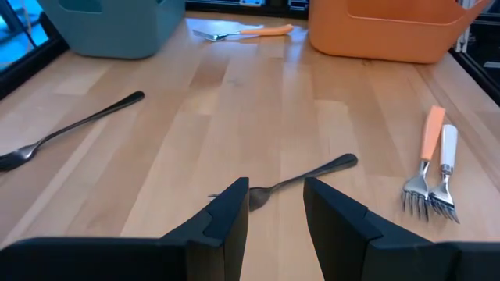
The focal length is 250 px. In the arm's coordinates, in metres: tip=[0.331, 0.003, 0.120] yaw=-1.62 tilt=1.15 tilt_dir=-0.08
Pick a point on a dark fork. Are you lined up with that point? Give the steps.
Dark fork: pixel (12, 160)
Going straight down, the gripper lands: below the image
Offset right in the image: about -0.258 m
Offset up in the image: about 0.113 m
Image right, in the arm's axes = (cos(yaw), sin(yaw)) = (cos(-1.62), sin(-1.62)) = (-0.049, -0.999)
Image up, in the arm's axes = (-sin(yaw), cos(yaw)) = (0.999, -0.049)
Move = offset right * image right + offset up * image up = -0.258 * (-0.049, -0.999) + 0.113 * (0.999, -0.049) = (0.126, 0.252) m
Goal = tip + move = (0.331, 0.003) + (0.126, 0.252) = (0.457, 0.255) m
Length of the move = sqrt(0.126^2 + 0.252^2) = 0.282 m
Lined up (within 0.02 m)? 0.282 >= 0.02, so no
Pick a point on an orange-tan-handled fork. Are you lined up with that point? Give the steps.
Orange-tan-handled fork: pixel (416, 188)
Going straight down, the gripper lands: below the image
Offset right in the image: about 0.170 m
Offset up in the image: about 0.090 m
Image right, in the arm's axes = (cos(yaw), sin(yaw)) = (cos(-1.62), sin(-1.62)) = (-0.049, -0.999)
Image up, in the arm's axes = (-sin(yaw), cos(yaw)) = (0.999, -0.049)
Move = offset right * image right + offset up * image up = 0.170 * (-0.049, -0.999) + 0.090 * (0.999, -0.049) = (0.082, -0.174) m
Goal = tip + move = (0.331, 0.003) + (0.082, -0.174) = (0.413, -0.171) m
Length of the move = sqrt(0.082^2 + (-0.174)^2) = 0.192 m
Lined up (within 0.02 m)? 0.192 >= 0.02, so no
